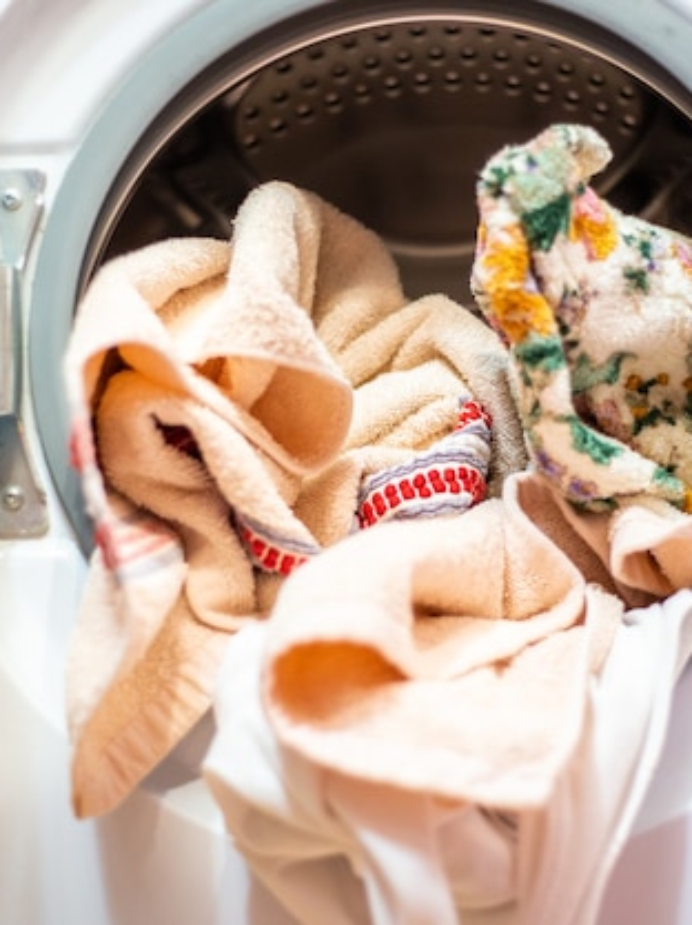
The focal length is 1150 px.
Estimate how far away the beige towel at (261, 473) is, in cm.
59.8
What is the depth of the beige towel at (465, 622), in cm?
52.2
